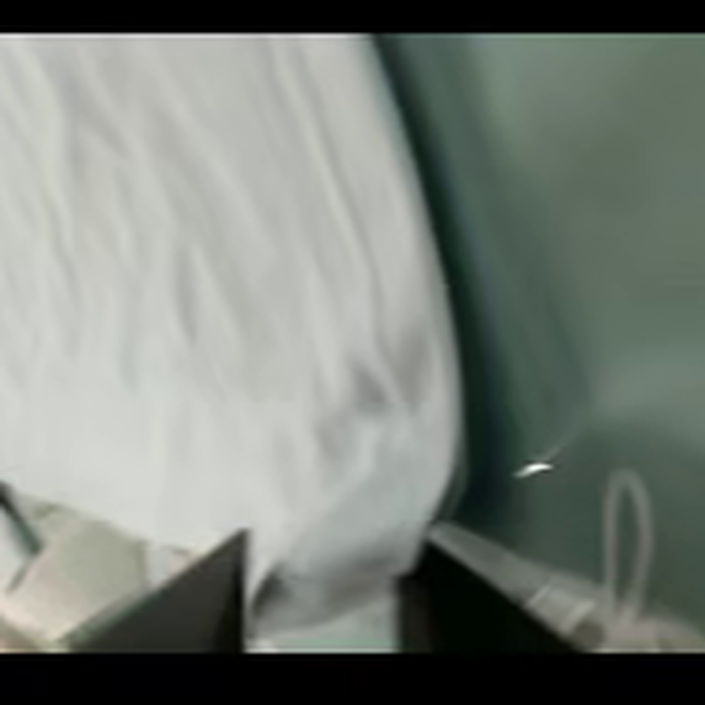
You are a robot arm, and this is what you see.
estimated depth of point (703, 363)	4.4 inches
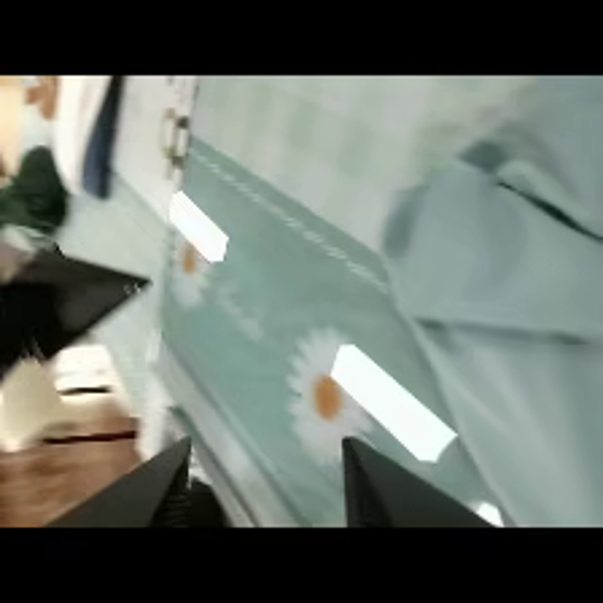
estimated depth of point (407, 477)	6.3 inches
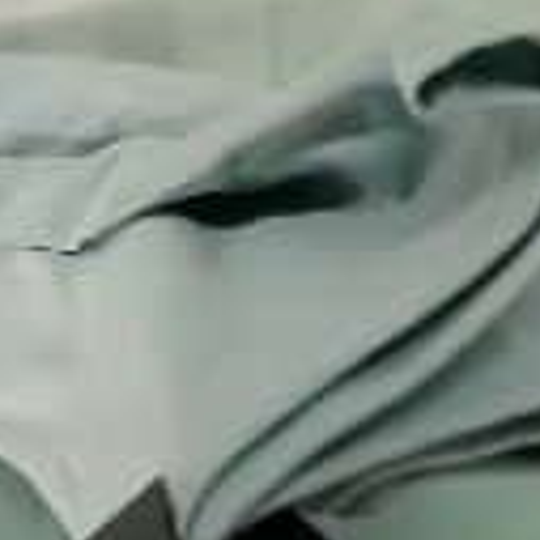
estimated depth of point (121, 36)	16.1 inches
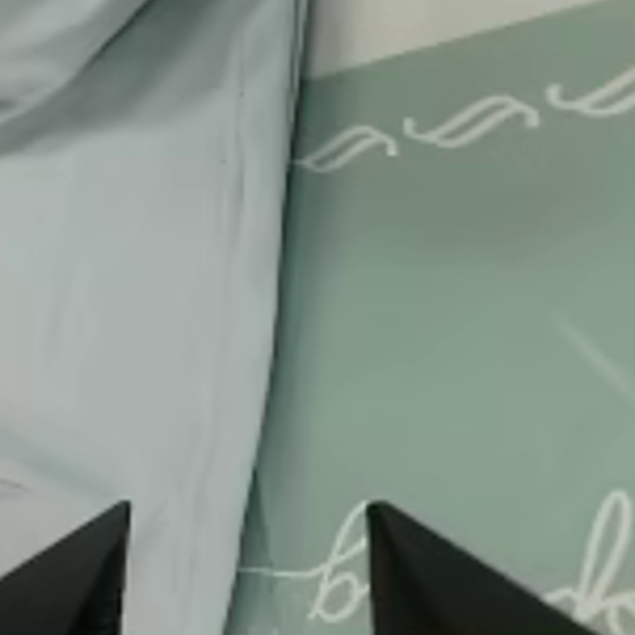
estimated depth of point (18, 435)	13.3 inches
